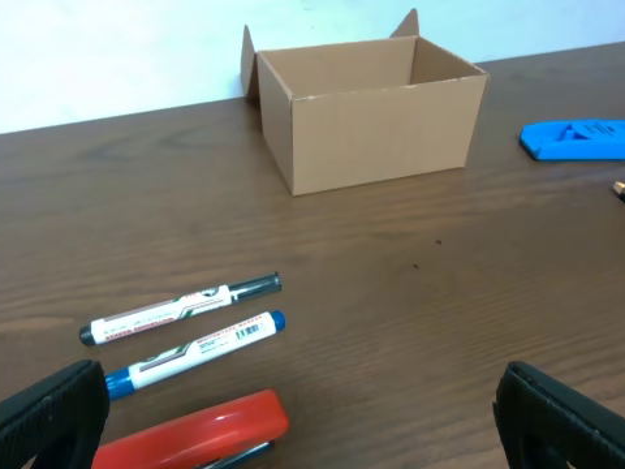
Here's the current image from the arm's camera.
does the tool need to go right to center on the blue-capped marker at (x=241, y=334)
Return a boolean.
false
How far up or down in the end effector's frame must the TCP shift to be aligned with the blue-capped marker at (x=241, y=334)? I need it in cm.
The up/down offset of the blue-capped marker at (x=241, y=334) from the tool axis, in the gripper frame, is 10.6 cm down.
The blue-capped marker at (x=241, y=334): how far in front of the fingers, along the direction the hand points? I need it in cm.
The remaining forward travel before the fingers are even with the blue-capped marker at (x=241, y=334) is 14.8 cm.
